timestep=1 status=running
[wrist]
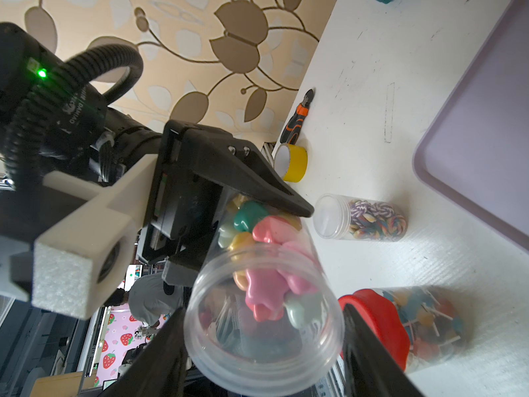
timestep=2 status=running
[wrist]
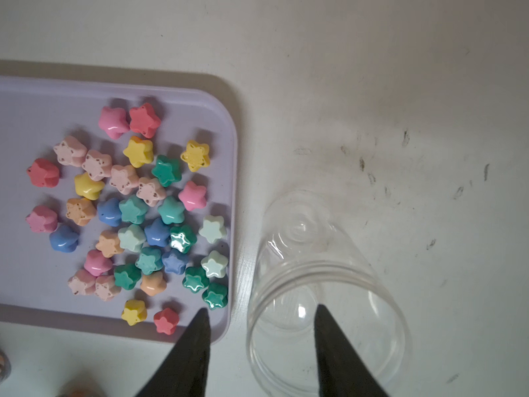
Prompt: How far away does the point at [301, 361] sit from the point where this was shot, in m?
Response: about 0.232 m

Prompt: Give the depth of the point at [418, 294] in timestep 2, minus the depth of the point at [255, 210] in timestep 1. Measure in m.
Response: 0.090 m

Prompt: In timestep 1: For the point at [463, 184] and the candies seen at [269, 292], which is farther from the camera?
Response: the point at [463, 184]

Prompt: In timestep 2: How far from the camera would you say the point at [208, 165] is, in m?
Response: about 0.186 m

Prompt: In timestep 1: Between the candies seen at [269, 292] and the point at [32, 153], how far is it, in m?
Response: about 0.110 m

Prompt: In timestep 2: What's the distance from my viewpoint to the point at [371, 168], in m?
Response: about 0.188 m

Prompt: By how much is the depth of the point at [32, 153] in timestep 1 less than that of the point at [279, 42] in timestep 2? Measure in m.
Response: 0.084 m

